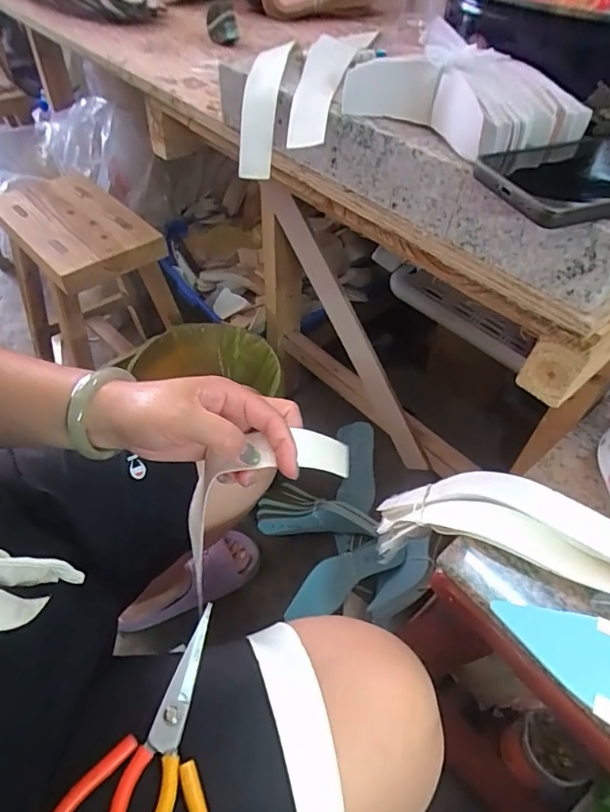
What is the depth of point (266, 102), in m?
0.414
